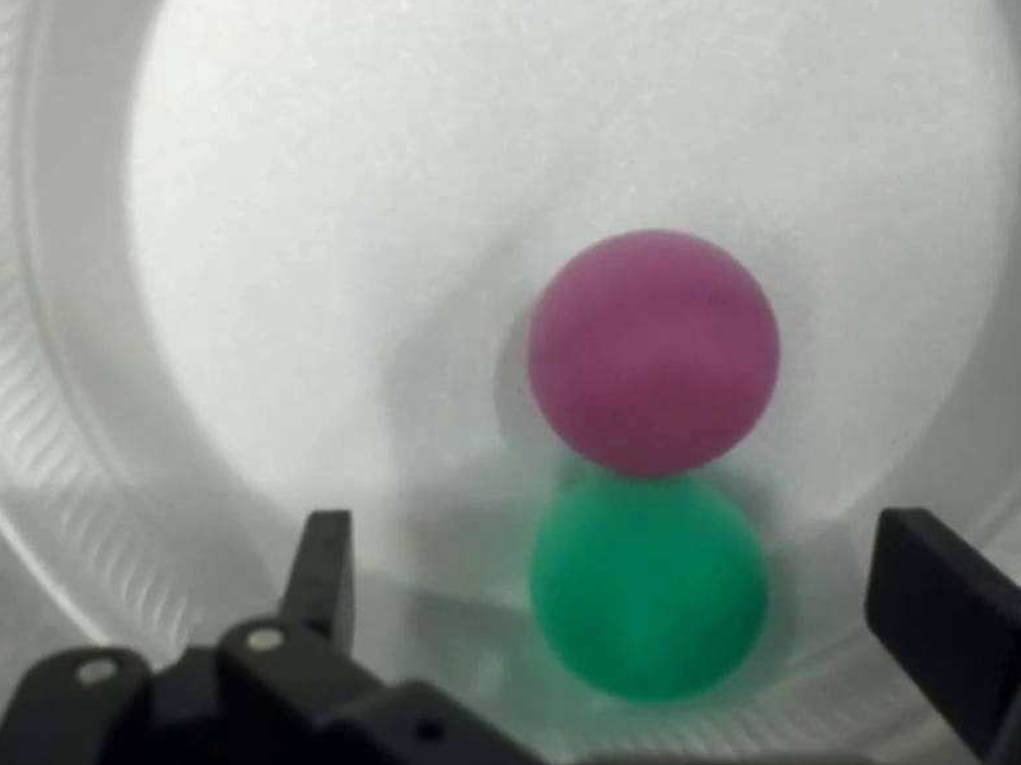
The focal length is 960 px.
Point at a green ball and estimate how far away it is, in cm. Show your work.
Location: (647, 571)
Edges: (530, 586), (766, 590)
Span in pixels = sqrt((766 - 530)^2 + (590 - 586)^2) = 236 px
Real span ≈ 4.0 cm
Distance = focal length * real span / span in pixels = 960 * 4.0 / 236 = 16.3 cm
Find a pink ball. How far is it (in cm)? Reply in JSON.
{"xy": [654, 339], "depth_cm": 14.0}
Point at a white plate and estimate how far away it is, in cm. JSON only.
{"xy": [251, 162], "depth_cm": 17.2}
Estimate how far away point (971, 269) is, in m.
0.171
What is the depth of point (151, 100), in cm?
17.0
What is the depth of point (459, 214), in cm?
17.3
